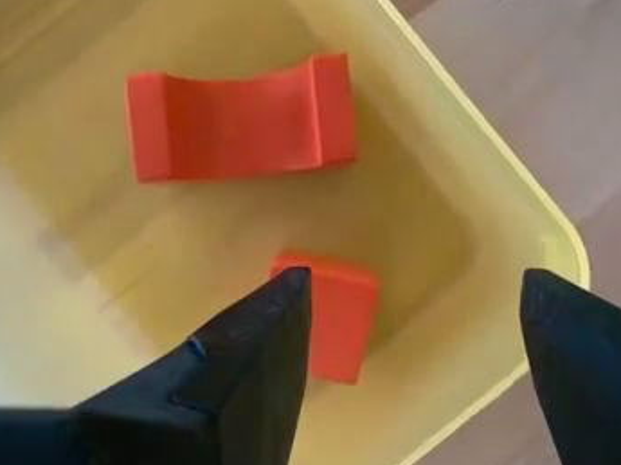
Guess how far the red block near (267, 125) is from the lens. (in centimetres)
16.5

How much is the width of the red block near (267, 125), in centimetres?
2.7

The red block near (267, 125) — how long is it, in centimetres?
6.0

